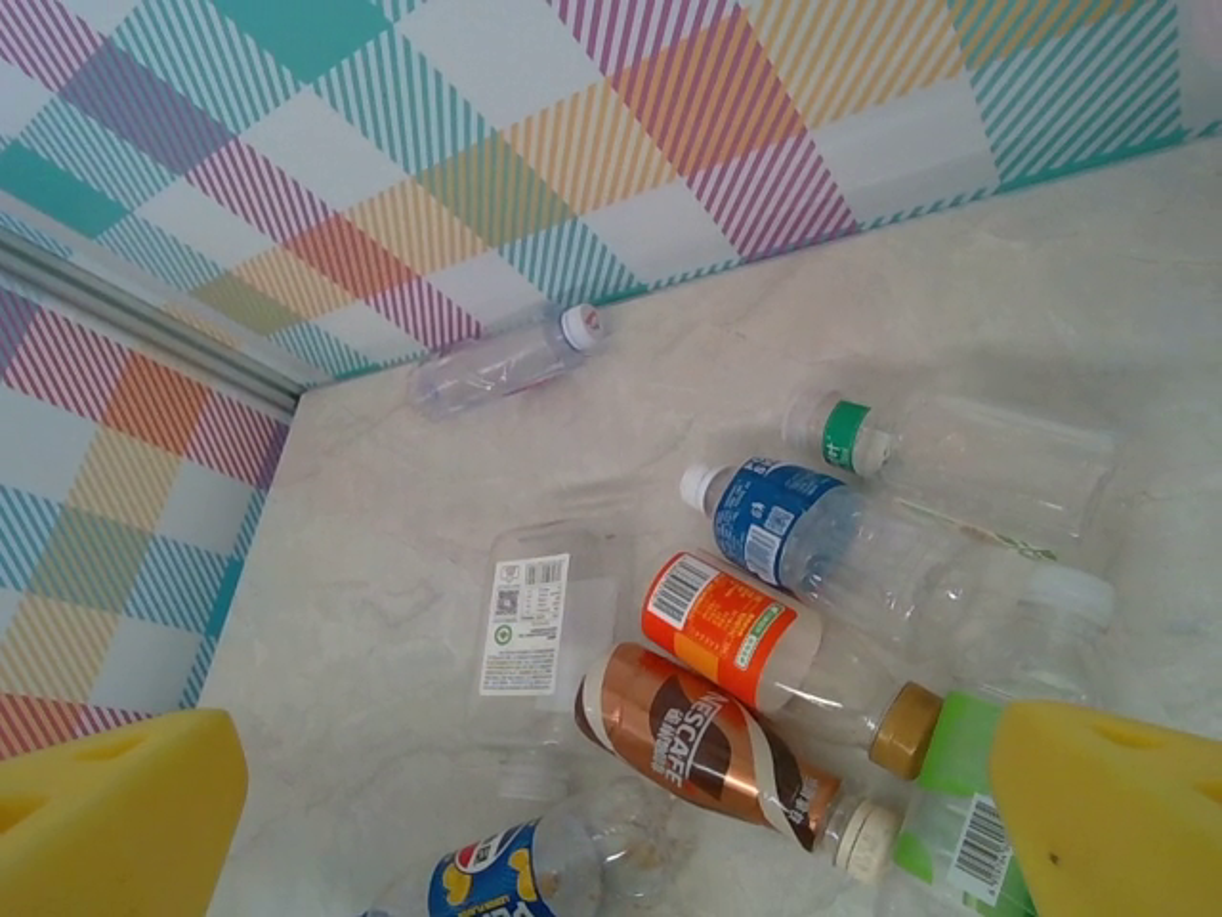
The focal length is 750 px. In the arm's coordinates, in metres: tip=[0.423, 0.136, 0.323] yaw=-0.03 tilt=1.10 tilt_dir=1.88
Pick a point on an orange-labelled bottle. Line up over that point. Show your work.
Orange-labelled bottle: at (726, 619)
Going straight down, the gripper lands at: (995, 850)
Offset right in the image ≈ -0.097 m
Offset up in the image ≈ 0.106 m
Image right, in the arm's axes = (cos(yaw), sin(yaw)) = (cos(-0.03), sin(-0.03)) = (1.000, -0.030)
Image up, in the arm's axes = (-sin(yaw), cos(yaw)) = (0.030, 1.000)
Move = offset right × image right + offset up × image up = -0.097 × (1.000, -0.030) + 0.106 × (0.030, 1.000) = (-0.094, 0.109) m
Goal = tip + move = (0.423, 0.136) + (-0.094, 0.109) = (0.329, 0.245) m
Distance to move = √((-0.094)² + 0.109²) = 0.144 m
Lined up before the move (within 0.02 m)? 0.144 ≥ 0.02, so no
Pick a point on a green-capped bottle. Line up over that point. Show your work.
Green-capped bottle: at (955, 449)
Going straight down, the gripper lands at: (995, 850)
Offset right in the image ≈ 0.020 m, ignoring height (the point only appears left of the landing spot because of the viewpoint)
Offset up in the image ≈ 0.185 m
Image right, in the arm's axes = (cos(yaw), sin(yaw)) = (cos(-0.03), sin(-0.03)) = (1.000, -0.030)
Image up, in the arm's axes = (-sin(yaw), cos(yaw)) = (0.030, 1.000)
Move = offset right × image right + offset up × image up = 0.020 × (1.000, -0.030) + 0.185 × (0.030, 1.000) = (0.026, 0.184) m
Goal = tip + move = (0.423, 0.136) + (0.026, 0.184) = (0.449, 0.320) m
Distance to move = √(0.026² + 0.184²) = 0.186 m
Lined up before the move (within 0.02 m)? 0.186 ≥ 0.02, so no
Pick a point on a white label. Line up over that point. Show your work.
White label: at (537, 619)
Going straight down, the gripper lands at: (995, 850)
Offset right in the image ≈ -0.224 m
Offset up in the image ≈ 0.134 m
Image right, in the arm's axes = (cos(yaw), sin(yaw)) = (cos(-0.03), sin(-0.03)) = (1.000, -0.030)
Image up, in the arm's axes = (-sin(yaw), cos(yaw)) = (0.030, 1.000)
Move = offset right × image right + offset up × image up = -0.224 × (1.000, -0.030) + 0.134 × (0.030, 1.000) = (-0.220, 0.141) m
Goal = tip + move = (0.423, 0.136) + (-0.220, 0.141) = (0.203, 0.277) m
Distance to move = √((-0.220)² + 0.141²) = 0.261 m
Lined up before the move (within 0.02 m)? 0.261 ≥ 0.02, so no
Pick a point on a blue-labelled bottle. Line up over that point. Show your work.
Blue-labelled bottle: at (781, 522)
Going straight down, the gripper lands at: (995, 850)
Offset right in the image ≈ -0.059 m
Offset up in the image ≈ 0.146 m
Image right, in the arm's axes = (cos(yaw), sin(yaw)) = (cos(-0.03), sin(-0.03)) = (1.000, -0.030)
Image up, in the arm's axes = (-sin(yaw), cos(yaw)) = (0.030, 1.000)
Move = offset right × image right + offset up × image up = -0.059 × (1.000, -0.030) + 0.146 × (0.030, 1.000) = (-0.055, 0.148) m
Goal = tip + move = (0.423, 0.136) + (-0.055, 0.148) = (0.368, 0.284) m
Distance to move = √((-0.055)² + 0.148²) = 0.158 m
Lined up before the move (within 0.02 m)? 0.158 ≥ 0.02, so no
